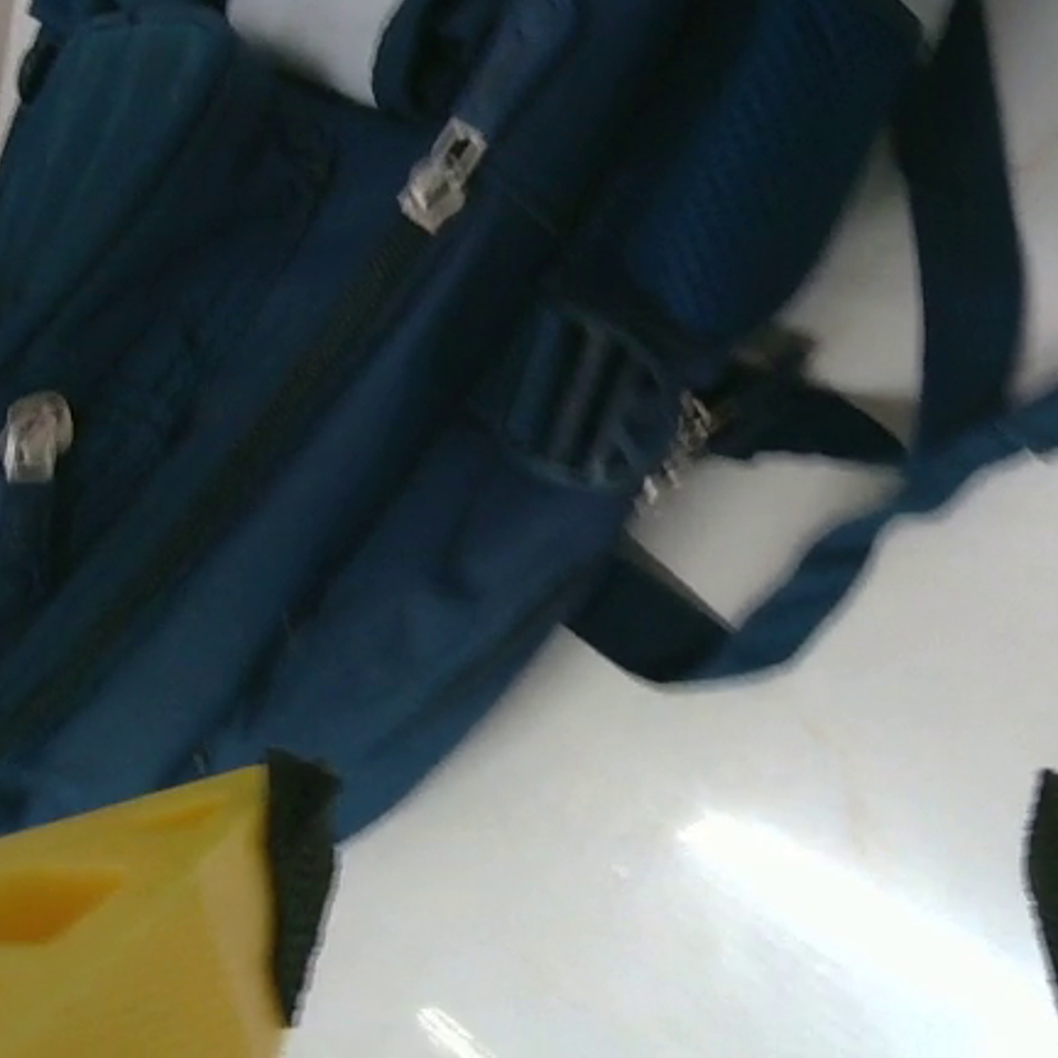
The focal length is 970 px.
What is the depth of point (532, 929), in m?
0.281
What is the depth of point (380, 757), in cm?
22.0
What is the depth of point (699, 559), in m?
0.251
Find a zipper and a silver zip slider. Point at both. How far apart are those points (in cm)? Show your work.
Zipper: pixel (40, 713), depth ≈ 19.2 cm
Silver zip slider: pixel (40, 427), depth ≈ 19.3 cm
Offset in the image plane ≈ 5.8 cm
Depth offset = 19.3 - 19.2 = 0.1 cm
Distance = √(offset in the image plane² + depth offset²) = √(5.8² + 0.1²) = 5.8 cm
